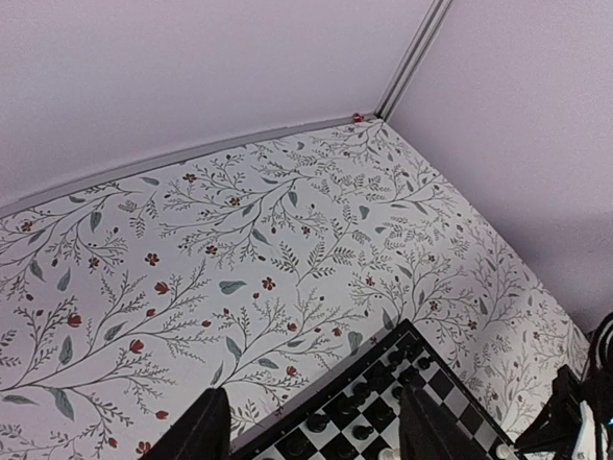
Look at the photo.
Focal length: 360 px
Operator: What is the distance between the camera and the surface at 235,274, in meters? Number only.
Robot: 0.414
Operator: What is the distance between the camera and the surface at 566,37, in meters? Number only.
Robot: 0.466
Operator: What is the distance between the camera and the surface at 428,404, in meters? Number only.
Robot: 0.078
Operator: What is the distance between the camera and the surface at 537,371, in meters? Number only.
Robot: 0.467
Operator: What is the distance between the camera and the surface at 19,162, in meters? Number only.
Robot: 0.344
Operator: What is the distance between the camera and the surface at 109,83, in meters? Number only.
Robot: 0.366
